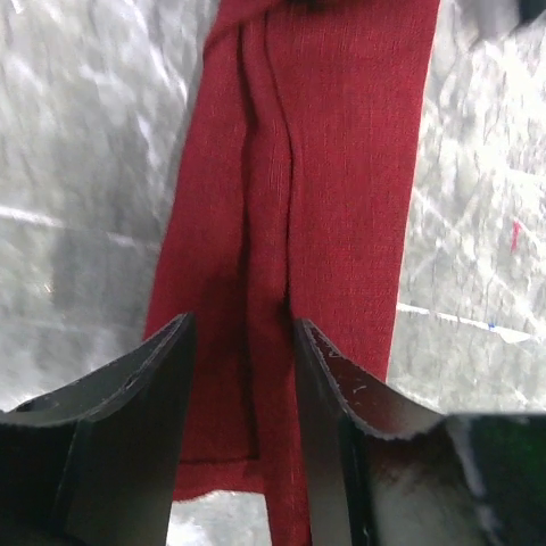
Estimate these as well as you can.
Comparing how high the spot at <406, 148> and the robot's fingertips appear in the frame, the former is higher.
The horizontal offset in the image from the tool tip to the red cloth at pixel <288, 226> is 1.5 centimeters right.
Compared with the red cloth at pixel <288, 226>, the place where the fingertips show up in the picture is lower.
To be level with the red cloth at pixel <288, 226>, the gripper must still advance 3.8 centimeters.
